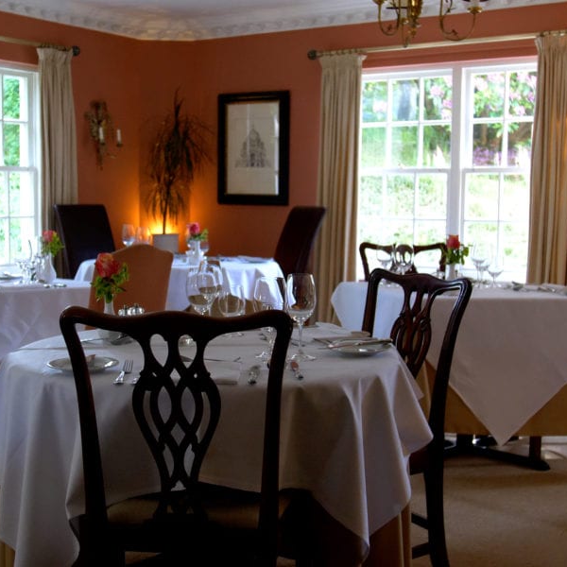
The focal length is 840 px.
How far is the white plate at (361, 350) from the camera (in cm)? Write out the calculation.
Edge pixels: (332, 350), (390, 347)
Actual span ≈ 17.5 cm
Apparent span = √((390 − 332)² + (350 − 347)²) = 58 px
Distance from the camera = focal length × actual span / apparent span = 840 × 17.5 / 58 = 253.4 cm
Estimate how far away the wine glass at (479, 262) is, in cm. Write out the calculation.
Edge pixels: (474, 242), (485, 284)
Actual span ≈ 22.8 cm
Apparent span = √((485 − 474)² + (284 − 242)²) = 43 px
Distance from the camera = focal length × actual span / apparent span = 840 × 22.8 / 43 = 445.4 cm
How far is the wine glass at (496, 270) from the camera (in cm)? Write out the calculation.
Edge pixels: (502, 258), (491, 285)
Actual span ≈ 15.5 cm
Apparent span = √((502 − 491)² + (285 − 258)²) = 29 px
Distance from the camera = focal length × actual span / apparent span = 840 × 15.5 / 29 = 449.0 cm
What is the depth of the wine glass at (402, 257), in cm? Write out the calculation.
Edge pixels: (403, 244), (403, 274)
Actual span ≈ 17.0 cm
Apparent span = 274 − 244 = 30 px
Distance from the camera = focal length × actual span / apparent span = 840 × 17.0 / 30 = 476.0 cm
